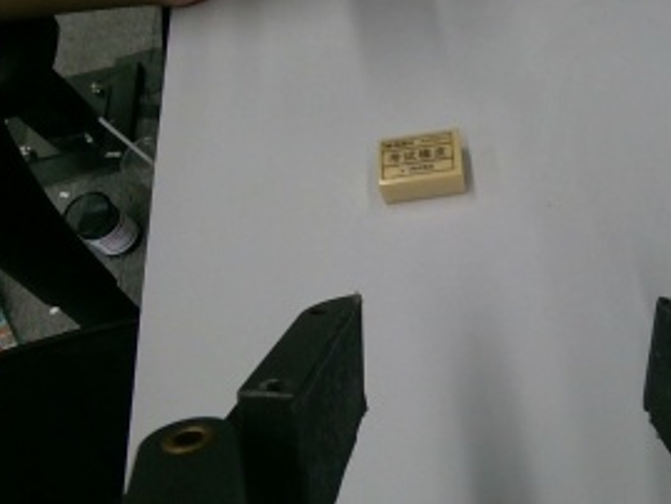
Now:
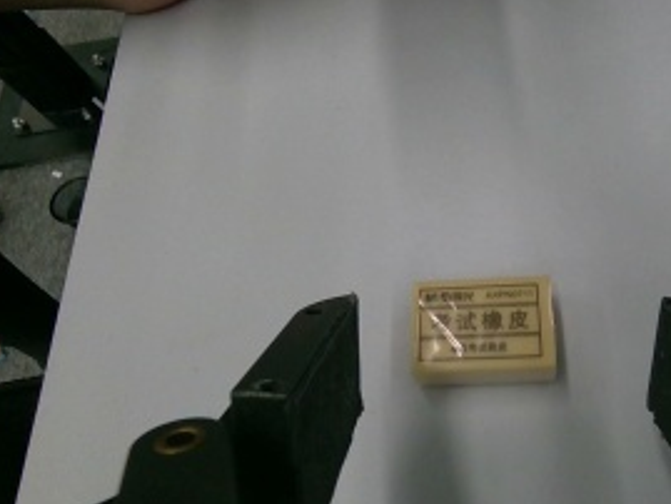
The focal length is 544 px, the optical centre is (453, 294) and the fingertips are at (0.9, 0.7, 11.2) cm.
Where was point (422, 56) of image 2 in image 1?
[380, 23]
